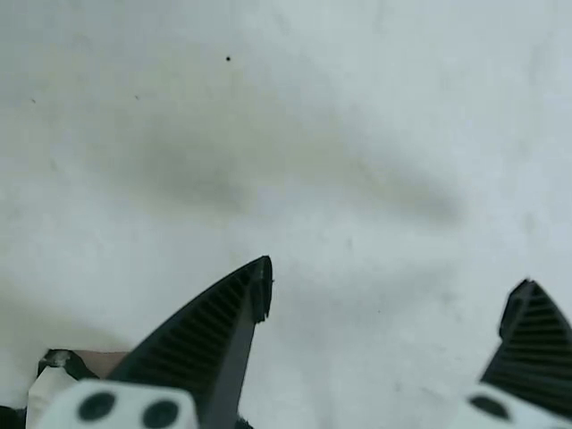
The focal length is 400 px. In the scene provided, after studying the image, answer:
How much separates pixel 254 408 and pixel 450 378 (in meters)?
0.10

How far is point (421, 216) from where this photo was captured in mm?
134

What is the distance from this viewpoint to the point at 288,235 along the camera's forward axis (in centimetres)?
14.6

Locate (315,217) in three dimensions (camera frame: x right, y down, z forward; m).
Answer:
(0.008, 0.001, 0.140)

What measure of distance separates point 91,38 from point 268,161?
6.3cm

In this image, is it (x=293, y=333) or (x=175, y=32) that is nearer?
(x=175, y=32)

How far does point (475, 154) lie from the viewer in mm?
121

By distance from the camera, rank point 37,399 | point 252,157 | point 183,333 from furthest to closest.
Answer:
1. point 37,399
2. point 252,157
3. point 183,333

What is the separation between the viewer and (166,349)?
9.1 cm

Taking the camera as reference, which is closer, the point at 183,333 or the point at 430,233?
the point at 183,333

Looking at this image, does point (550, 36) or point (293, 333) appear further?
point (293, 333)

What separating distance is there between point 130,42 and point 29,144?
0.185 ft

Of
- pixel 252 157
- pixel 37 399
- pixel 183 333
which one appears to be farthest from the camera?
pixel 37 399

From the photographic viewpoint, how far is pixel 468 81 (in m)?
0.11

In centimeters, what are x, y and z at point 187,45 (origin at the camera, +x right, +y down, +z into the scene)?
(-3.1, -4.9, 11.6)

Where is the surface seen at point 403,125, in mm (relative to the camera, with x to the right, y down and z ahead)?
(32, -26, 119)

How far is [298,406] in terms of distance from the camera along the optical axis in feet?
0.65

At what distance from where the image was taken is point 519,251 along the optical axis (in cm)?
13.6

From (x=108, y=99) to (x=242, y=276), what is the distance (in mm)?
71

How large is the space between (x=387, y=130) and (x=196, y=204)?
0.07 metres

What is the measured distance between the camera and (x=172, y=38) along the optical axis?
0.12 meters

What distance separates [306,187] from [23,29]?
0.323 ft

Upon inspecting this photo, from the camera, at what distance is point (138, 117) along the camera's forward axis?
0.427 ft
